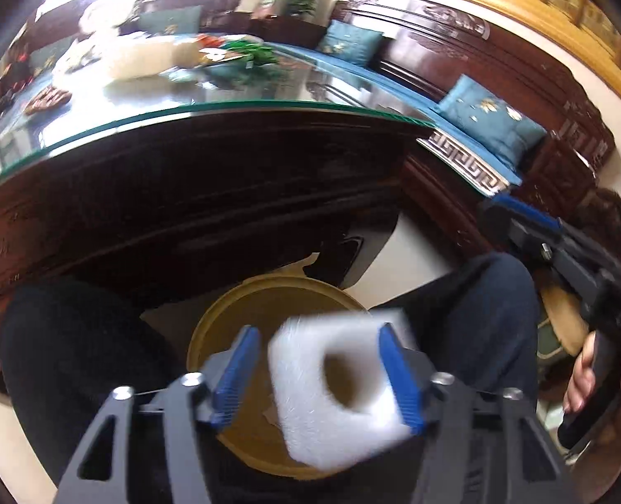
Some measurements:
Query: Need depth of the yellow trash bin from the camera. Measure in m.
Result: 0.319 m.
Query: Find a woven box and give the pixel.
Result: Not in frame.
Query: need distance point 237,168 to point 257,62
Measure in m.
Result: 0.174 m.
